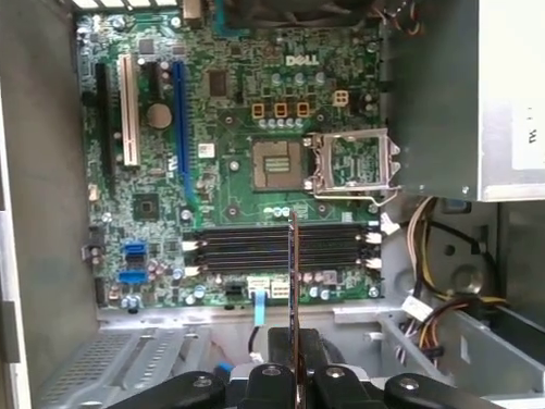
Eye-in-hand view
Going straight from the surface at <281, 97> to the surface at <197, 245> covers 0.14 m.
Comparing the surface at <396, 386> with the surface at <281, 97>, the nearer to the camera is the surface at <396, 386>.
The surface at <49, 338> is at a depth of 0.28 m.
The estimated depth of the surface at <265, 160> from the camera is 0.36 m.
The straight-line distance between the surface at <193, 261> and the surface at <485, 119> is 0.23 m.
Looking through the camera, the surface at <197, 245> is about 0.35 m away.
Checking the surface at <485, 119> against the surface at <193, 261>, the one with less depth is the surface at <485, 119>.
